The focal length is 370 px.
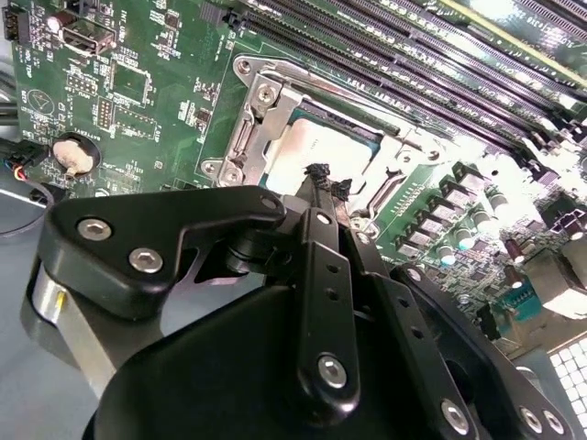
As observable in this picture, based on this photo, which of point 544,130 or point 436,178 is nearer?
point 544,130

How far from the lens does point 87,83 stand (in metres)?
0.164

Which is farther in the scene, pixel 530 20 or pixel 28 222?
pixel 28 222

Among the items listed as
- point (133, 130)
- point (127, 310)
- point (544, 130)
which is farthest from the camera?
point (133, 130)

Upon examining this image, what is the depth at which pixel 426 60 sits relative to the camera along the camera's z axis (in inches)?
5.55

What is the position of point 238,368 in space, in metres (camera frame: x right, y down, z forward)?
(-0.009, 0.026, 0.063)

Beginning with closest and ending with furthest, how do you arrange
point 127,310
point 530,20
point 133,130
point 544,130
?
1. point 127,310
2. point 530,20
3. point 544,130
4. point 133,130

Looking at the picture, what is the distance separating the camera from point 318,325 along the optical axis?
7.0 centimetres

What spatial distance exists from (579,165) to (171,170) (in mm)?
197

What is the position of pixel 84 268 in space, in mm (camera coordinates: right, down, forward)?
(-38, 9, 67)

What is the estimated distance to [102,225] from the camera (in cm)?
7.4

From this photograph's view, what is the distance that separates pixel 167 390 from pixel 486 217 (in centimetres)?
17.6

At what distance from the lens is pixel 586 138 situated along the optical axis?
0.138m

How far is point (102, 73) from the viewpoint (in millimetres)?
160

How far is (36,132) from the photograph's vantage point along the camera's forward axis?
0.603ft

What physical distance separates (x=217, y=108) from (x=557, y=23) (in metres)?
0.133

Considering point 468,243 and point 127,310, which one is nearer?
point 127,310

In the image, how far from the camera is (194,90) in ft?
0.527

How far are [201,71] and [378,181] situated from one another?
0.094 metres

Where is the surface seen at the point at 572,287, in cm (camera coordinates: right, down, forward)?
(14.0, 3.5, 18.0)

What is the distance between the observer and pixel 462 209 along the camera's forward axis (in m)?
0.187

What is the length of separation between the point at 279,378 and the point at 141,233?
0.135ft

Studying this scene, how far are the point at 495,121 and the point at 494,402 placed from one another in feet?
0.386
